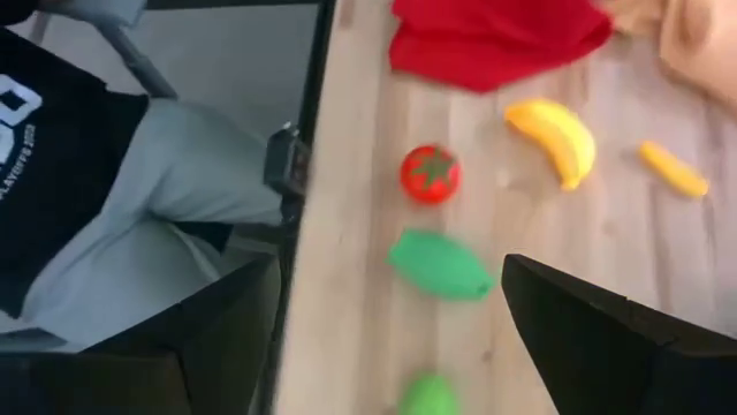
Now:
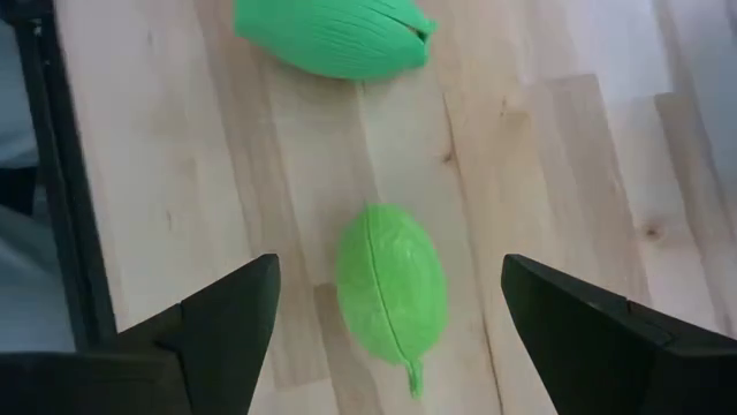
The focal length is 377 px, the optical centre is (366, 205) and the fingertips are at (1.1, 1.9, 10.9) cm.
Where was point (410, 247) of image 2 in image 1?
[443, 411]
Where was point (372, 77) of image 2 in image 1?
[450, 297]
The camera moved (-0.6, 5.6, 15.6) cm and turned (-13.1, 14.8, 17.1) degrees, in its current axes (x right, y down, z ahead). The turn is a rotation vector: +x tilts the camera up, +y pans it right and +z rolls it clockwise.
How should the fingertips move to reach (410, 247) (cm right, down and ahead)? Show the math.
Match in image 1: (443, 411)
Lens distortion: small
With the camera's turn undone = (443, 411) rotated by (13.1, -14.8, -17.1) degrees = (382, 292)
Shift in y = 292 − 247 = 45 px
Pixels from centre = 292 − 205 = 87 px
Depth = (focal length × move down − pixels from centre × move ahead) / shift = (377 × 5.6 − 87 × 15.6) / 45 = (2111.2 − 1357.2) / 45 = 754 / 45 = 16.8 cm
Right of the camera = (x − centre x) × depth / focal length = (410 − 366) × 16.8 / 377 = 2.0 cm
Down from the camera = (y − centre y) × depth / focal length = (247 − 205) × 16.8 / 377 = 1.9 cm
Offset = (right, down, depth) − fingertips = (2.0, 1.9, 16.8) − (1.1, 1.9, 10.9) = (0.9, 0.0, 5.9) cm
Between the fingers? no
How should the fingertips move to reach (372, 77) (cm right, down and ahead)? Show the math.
Match in image 1: (450, 297)
Lens distortion: small
With the camera's turn undone = (450, 297) rotated by (13.1, -14.8, -17.1) degrees = (361, 196)
Shift in y = 196 − 77 = 119 px
Pixels from centre = 196 − 205 = -9 px
Depth = (focal length × move down − pixels from centre × move ahead) / shift = (377 × 5.6 − (-9) × 15.6) / 119 = (2111.2 − (-140.4)) / 119 = 2251.6 / 119 = 18.9 cm
Right of the camera = (x − centre x) × depth / focal length = (372 − 366) × 18.9 / 377 = 0.3 cm
Down from the camera = (y − centre y) × depth / focal length = (77 − 205) × 18.9 / 377 = -6.4 cm
Offset = (right, down, depth) − fingertips = (0.3, -6.4, 18.9) − (1.1, 1.9, 10.9) = (-0.8, -8.3, 8.0) cm
Between the fingers? no
